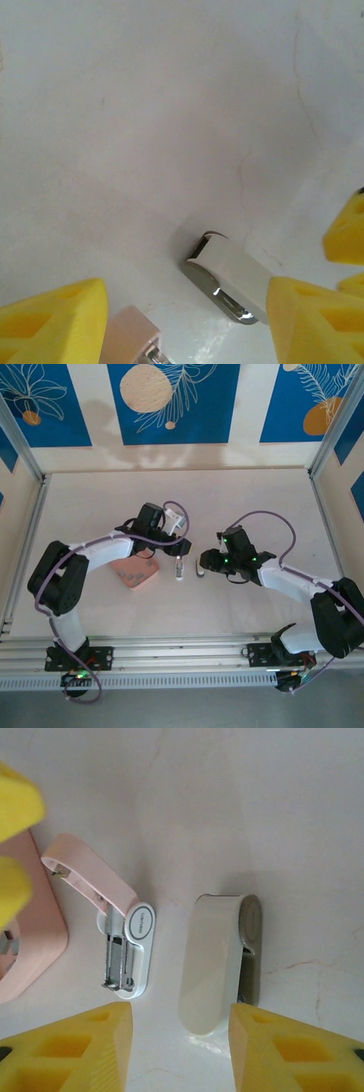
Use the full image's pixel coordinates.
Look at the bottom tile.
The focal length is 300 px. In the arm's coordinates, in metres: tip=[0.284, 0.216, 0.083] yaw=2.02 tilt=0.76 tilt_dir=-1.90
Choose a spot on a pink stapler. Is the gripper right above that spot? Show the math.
Pink stapler: pixel (108, 914)
Where the gripper would land: (229, 993)
Gap right in the image: about -0.087 m
Gap up in the image: about 0.034 m
Image right, in the arm's axes = (cos(yaw), sin(yaw)) = (cos(2.02), sin(2.02)) = (-0.434, 0.901)
Image up, in the arm's axes = (-sin(yaw), cos(yaw)) = (-0.901, -0.434)
Move = gap right * image right + gap up * image up = -0.087 * (-0.434, 0.901) + 0.034 * (-0.901, -0.434) = (0.007, -0.093) m
Target = tip + move = (0.284, 0.216) + (0.007, -0.093) = (0.291, 0.123) m
Distance to move = sqrt(0.007^2 + (-0.093)^2) = 0.093 m
Lined up (within 0.02 m)? 0.093 >= 0.02, so no
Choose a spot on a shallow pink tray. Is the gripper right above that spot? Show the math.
Shallow pink tray: pixel (42, 918)
Where the gripper would land: (229, 993)
Gap right in the image: about -0.158 m
Gap up in the image: about 0.031 m
Image right, in the arm's axes = (cos(yaw), sin(yaw)) = (cos(2.02), sin(2.02)) = (-0.434, 0.901)
Image up, in the arm's axes = (-sin(yaw), cos(yaw)) = (-0.901, -0.434)
Move = gap right * image right + gap up * image up = -0.158 * (-0.434, 0.901) + 0.031 * (-0.901, -0.434) = (0.041, -0.156) m
Target = tip + move = (0.284, 0.216) + (0.041, -0.156) = (0.325, 0.060) m
Distance to move = sqrt(0.041^2 + (-0.156)^2) = 0.161 m
Lined up (within 0.02 m)? 0.161 >= 0.02, so no
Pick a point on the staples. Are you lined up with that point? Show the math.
Staples: pixel (8, 944)
Where the gripper would land: (229, 993)
Gap right in the image: about -0.243 m
Gap up in the image: about 0.006 m
Image right, in the arm's axes = (cos(yaw), sin(yaw)) = (cos(2.02), sin(2.02)) = (-0.434, 0.901)
Image up, in the arm's axes = (-sin(yaw), cos(yaw)) = (-0.901, -0.434)
Move = gap right * image right + gap up * image up = -0.243 * (-0.434, 0.901) + 0.006 * (-0.901, -0.434) = (0.100, -0.222) m
Target = tip + move = (0.284, 0.216) + (0.100, -0.222) = (0.384, -0.006) m
Distance to move = sqrt(0.100^2 + (-0.222)^2) = 0.243 m
Lined up (within 0.02 m)? 0.243 >= 0.02, so no
